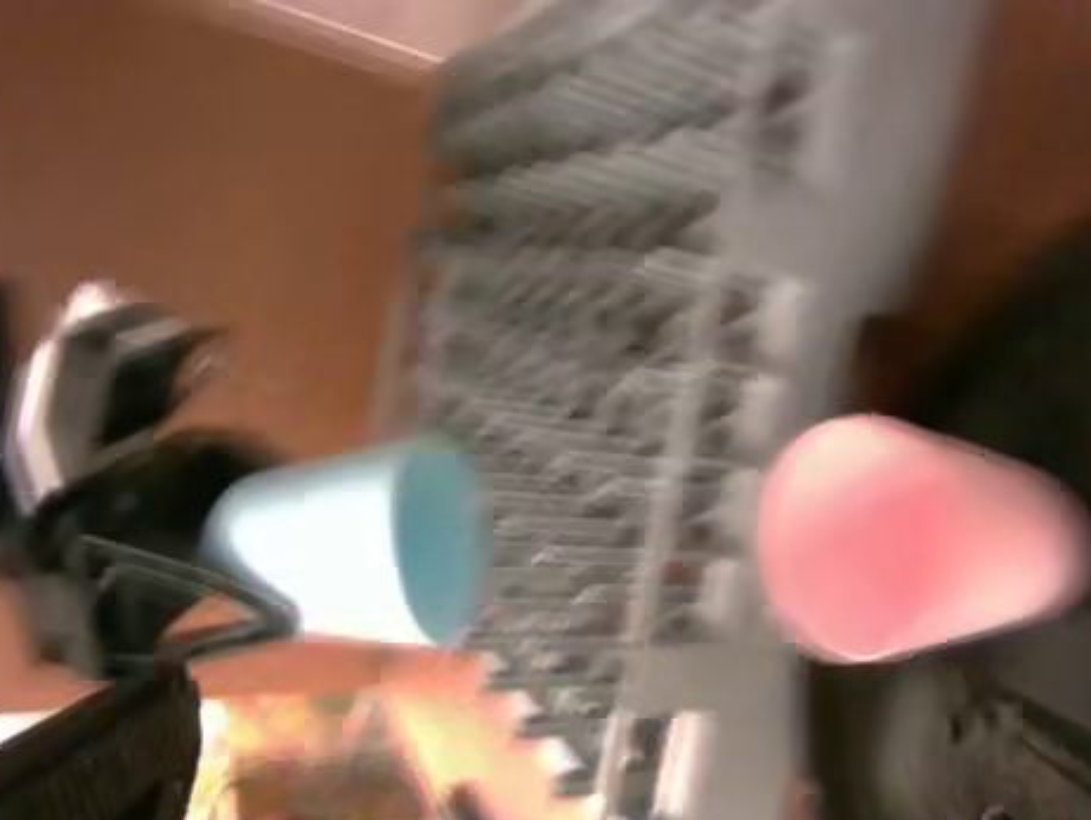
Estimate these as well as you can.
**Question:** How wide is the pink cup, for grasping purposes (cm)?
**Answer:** 7.0

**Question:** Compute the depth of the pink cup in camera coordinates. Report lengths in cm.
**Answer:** 22.8

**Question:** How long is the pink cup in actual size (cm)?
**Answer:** 10.2

